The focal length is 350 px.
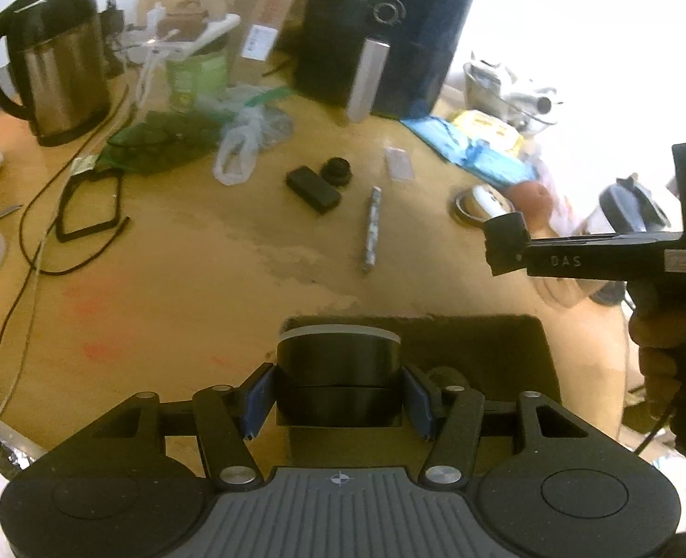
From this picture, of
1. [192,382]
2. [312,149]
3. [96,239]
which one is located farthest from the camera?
[312,149]

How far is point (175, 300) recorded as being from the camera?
303 mm

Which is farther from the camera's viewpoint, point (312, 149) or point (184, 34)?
point (312, 149)

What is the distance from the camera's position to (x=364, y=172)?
449 mm

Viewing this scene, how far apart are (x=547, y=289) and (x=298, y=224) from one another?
12.64 inches

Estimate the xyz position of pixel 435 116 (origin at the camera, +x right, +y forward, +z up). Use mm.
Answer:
(164, 556, 289)

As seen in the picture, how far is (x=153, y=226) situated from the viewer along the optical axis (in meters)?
0.339

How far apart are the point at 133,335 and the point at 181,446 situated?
0.112 metres

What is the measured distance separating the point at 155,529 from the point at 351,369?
0.288 feet

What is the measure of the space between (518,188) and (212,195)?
1.317 ft

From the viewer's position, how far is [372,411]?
0.118m

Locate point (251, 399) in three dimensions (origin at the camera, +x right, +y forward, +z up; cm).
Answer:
(-3.0, 10.5, -3.9)

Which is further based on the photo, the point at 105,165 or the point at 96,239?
the point at 105,165

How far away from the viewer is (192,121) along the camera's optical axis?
386mm

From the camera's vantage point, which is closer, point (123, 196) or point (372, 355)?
point (372, 355)

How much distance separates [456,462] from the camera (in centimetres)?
6.3

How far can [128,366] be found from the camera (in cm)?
25.9

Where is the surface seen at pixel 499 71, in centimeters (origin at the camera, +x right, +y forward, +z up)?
(26.4, 46.7, 35.1)

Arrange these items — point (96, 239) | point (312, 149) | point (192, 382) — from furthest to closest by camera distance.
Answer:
point (312, 149)
point (96, 239)
point (192, 382)

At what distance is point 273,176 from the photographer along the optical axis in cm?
41.2

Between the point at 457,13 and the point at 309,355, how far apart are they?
518 millimetres

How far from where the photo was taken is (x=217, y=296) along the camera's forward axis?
315mm

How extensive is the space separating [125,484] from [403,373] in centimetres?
10.7
